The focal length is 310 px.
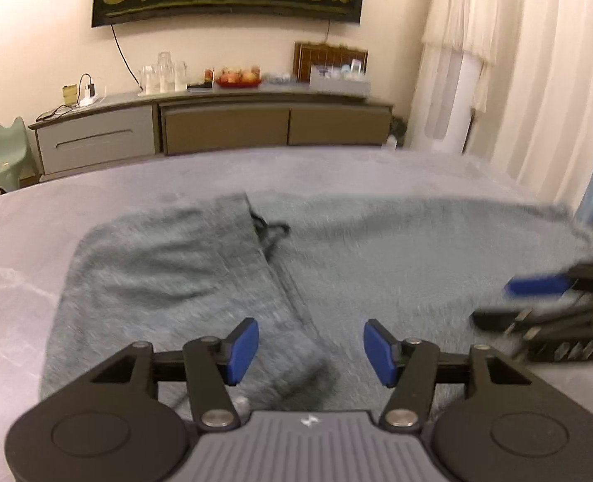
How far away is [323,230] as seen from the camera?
12.21 inches

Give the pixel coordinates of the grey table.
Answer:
[27, 231]

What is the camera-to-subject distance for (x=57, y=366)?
15.1 centimetres

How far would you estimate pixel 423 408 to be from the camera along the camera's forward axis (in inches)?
2.33

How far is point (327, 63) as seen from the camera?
1591mm

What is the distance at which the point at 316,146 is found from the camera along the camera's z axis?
4.886 ft

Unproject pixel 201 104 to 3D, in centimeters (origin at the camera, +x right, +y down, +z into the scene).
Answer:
(-42.2, -60.3, 123.4)

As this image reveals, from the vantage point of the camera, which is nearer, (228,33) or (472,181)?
(472,181)

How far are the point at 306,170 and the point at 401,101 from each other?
179.6 centimetres

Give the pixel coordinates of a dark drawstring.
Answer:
[267, 231]

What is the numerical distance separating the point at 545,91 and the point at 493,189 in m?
1.398

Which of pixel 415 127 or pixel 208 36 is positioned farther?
pixel 415 127

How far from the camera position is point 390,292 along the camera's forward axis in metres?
0.255

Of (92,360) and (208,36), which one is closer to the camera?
(92,360)

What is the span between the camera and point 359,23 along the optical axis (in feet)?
4.678

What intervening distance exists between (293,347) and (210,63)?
1.697 metres

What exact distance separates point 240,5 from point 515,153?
1.754 meters

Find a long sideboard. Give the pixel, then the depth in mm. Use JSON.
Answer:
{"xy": [209, 123], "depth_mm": 1269}

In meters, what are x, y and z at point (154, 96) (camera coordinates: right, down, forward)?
(-0.634, -0.649, 1.176)

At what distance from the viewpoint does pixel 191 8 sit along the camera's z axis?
45.23 inches
